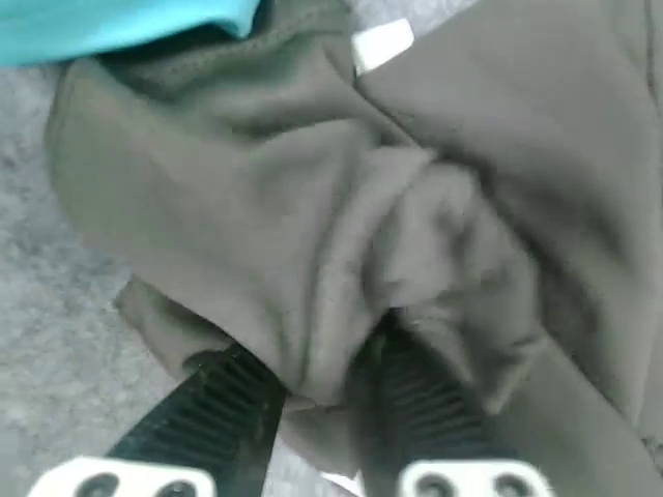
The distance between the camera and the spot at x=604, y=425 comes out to 12.7 centimeters.
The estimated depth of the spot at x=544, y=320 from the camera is 12.5 centimeters.
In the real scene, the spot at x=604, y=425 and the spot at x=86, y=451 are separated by 14.7 centimeters, point to point.
